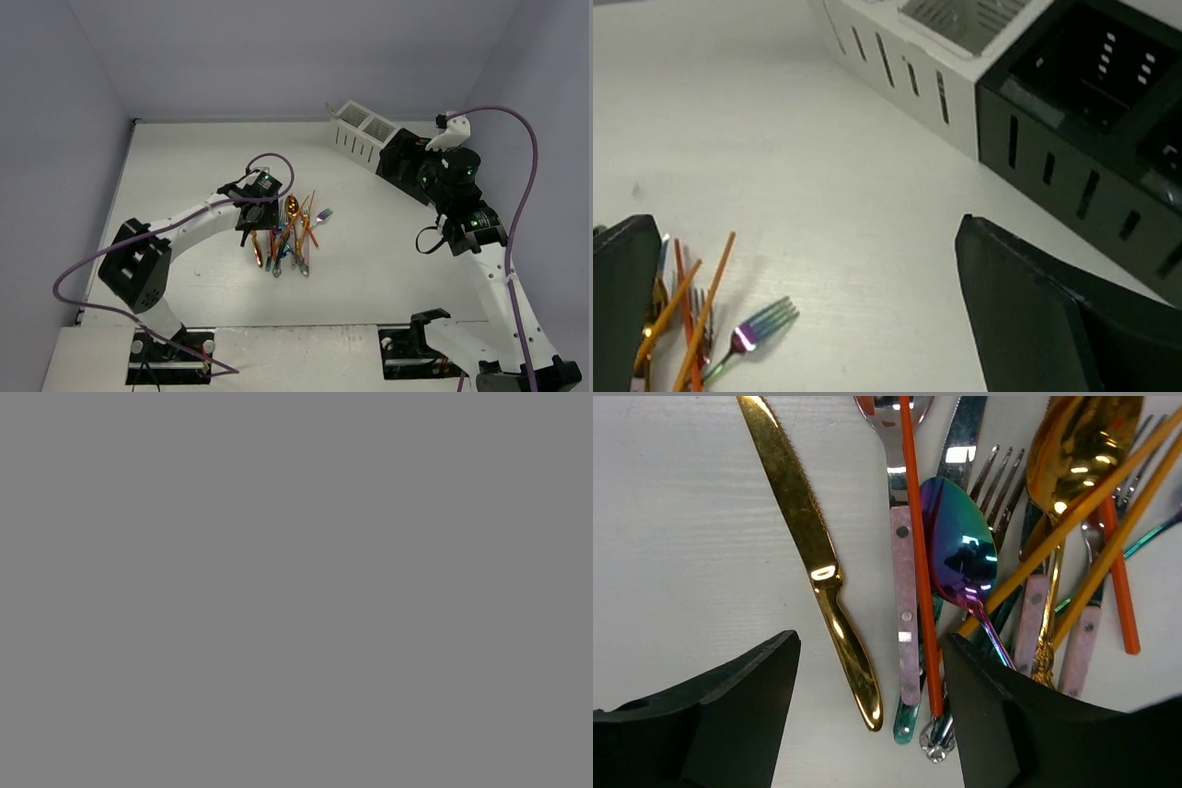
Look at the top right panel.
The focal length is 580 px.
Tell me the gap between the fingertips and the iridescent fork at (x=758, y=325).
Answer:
34.8cm away.
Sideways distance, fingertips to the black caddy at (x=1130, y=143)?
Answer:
19.2cm to the right or so.
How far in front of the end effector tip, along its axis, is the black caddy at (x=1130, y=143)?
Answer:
14.3cm.
